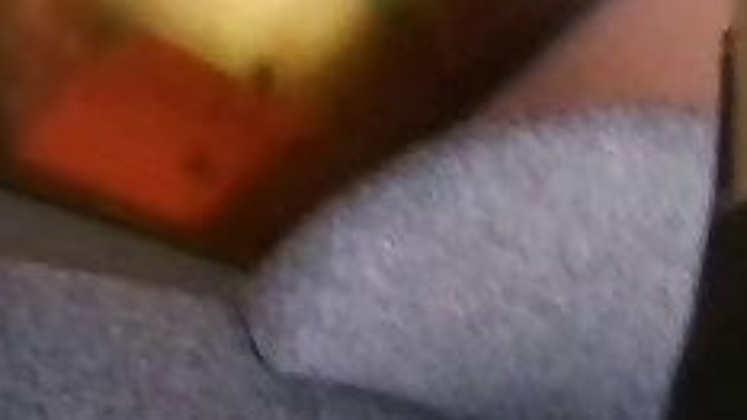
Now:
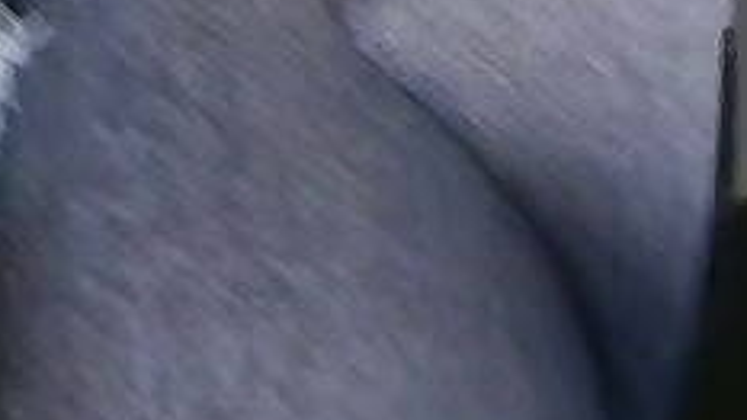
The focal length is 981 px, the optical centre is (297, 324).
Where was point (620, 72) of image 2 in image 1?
[537, 313]
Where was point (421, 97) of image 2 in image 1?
[361, 395]
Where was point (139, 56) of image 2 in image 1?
out of view
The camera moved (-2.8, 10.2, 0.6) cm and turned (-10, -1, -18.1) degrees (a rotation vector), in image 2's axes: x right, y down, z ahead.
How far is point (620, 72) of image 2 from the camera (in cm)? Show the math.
In image 1: (537, 313)
Lens distortion: small
Corrected for the turn = (537, 313) rotated by (10, 1, 18.1) degrees = (576, 222)
Shift in y = 222 − 72 = 150 px
Pixels from centre = 222 − 324 = -102 px
Depth = (focal length × move down − pixels from centre × move ahead) / shift = (981 × 10.2 − (-102) × 0.6) / 150 = (10006.2 − (-61.2)) / 150 = 10067.4 / 150 = 67.1 cm
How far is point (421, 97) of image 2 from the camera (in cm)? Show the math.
In image 1: (361, 395)
Lens distortion: small
Corrected for the turn = (361, 395) rotated by (10, 1, 18.1) degrees = (380, 245)
Shift in y = 245 − 97 = 148 px
Pixels from centre = 245 − 324 = -79 px
Depth = (focal length × move down − pixels from centre × move ahead) / shift = (981 × 10.2 − (-79) × 0.6) / 148 = (10006.2 − (-47.4)) / 148 = 10053.6 / 148 = 67.9 cm
